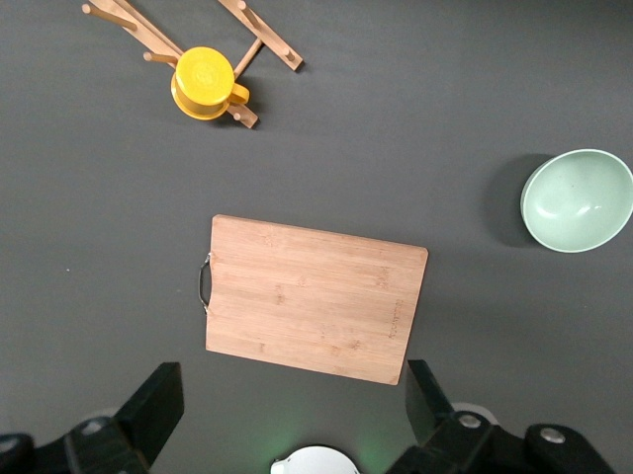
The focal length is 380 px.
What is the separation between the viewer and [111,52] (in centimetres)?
55.2

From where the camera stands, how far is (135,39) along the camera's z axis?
0.544 m

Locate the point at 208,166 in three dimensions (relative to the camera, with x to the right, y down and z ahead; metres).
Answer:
(-0.169, -0.114, 0.582)

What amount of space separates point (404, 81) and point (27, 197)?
62.5cm

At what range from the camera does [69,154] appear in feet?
1.968

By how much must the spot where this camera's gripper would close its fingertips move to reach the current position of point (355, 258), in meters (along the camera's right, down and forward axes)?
(0.065, -0.036, 0.418)

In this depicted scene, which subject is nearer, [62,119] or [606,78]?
[606,78]

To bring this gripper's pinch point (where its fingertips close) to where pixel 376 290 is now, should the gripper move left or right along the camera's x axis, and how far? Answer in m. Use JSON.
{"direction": "right", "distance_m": 0.098}

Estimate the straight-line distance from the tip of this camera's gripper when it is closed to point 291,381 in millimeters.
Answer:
534

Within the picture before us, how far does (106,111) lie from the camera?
57.5 centimetres

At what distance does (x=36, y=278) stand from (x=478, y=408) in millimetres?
795

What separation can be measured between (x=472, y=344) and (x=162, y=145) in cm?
57.6

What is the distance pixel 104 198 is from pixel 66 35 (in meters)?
0.241

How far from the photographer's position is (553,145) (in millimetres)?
523

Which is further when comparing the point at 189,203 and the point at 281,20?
the point at 189,203

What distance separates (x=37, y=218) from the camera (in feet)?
2.085

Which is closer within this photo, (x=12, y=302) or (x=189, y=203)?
(x=189, y=203)

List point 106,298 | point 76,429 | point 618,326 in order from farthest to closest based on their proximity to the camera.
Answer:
point 106,298 → point 618,326 → point 76,429

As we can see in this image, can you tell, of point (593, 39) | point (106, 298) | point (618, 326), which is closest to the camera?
point (593, 39)

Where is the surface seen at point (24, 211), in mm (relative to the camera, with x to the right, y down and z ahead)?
(-494, -49, 635)

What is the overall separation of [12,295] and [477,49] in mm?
856

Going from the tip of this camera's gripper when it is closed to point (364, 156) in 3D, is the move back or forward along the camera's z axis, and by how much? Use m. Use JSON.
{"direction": "forward", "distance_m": 0.390}

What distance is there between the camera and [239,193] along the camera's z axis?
588 millimetres

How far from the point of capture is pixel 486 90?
514mm

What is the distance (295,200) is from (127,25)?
307 millimetres

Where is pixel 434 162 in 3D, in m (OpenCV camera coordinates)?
(0.164, -0.112, 0.546)

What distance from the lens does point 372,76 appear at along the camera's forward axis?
1.719ft
